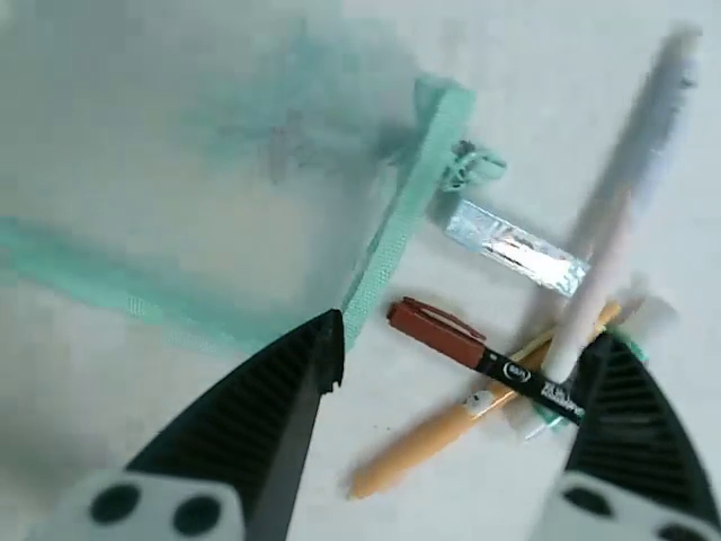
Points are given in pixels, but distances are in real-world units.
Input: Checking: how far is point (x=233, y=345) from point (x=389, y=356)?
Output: 6.6 cm
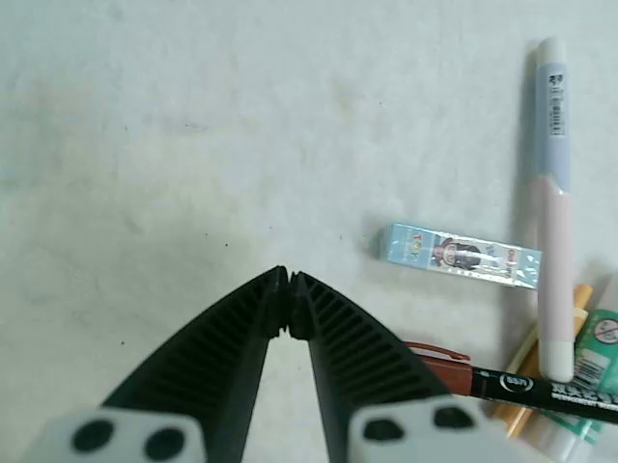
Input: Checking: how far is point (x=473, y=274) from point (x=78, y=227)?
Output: 15.9 cm
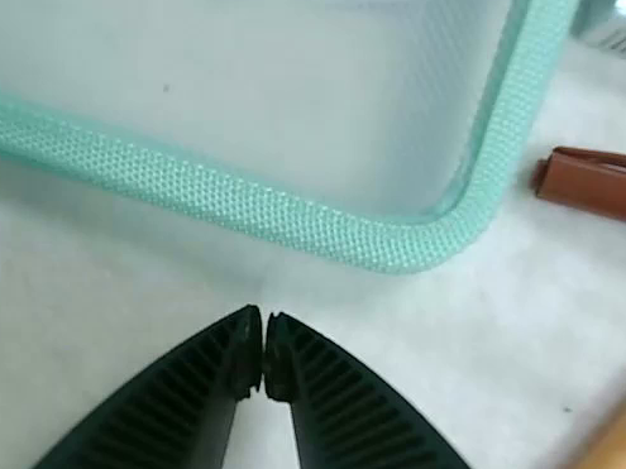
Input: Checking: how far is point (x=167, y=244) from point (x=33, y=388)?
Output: 4.7 cm
